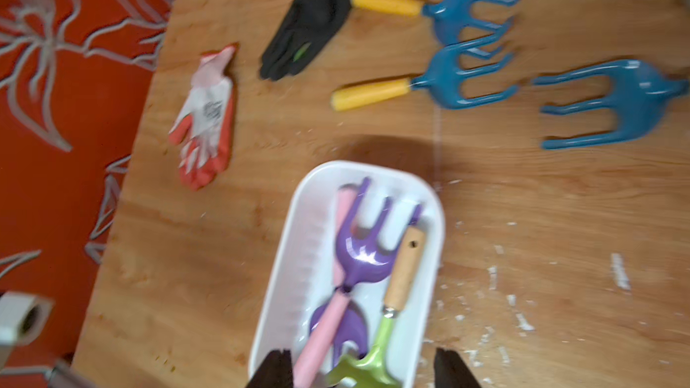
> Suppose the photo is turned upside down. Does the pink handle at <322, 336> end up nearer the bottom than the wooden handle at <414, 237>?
no
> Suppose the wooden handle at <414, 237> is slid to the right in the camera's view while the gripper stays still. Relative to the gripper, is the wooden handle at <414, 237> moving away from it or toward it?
away from it
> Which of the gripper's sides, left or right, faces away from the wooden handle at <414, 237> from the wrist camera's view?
left
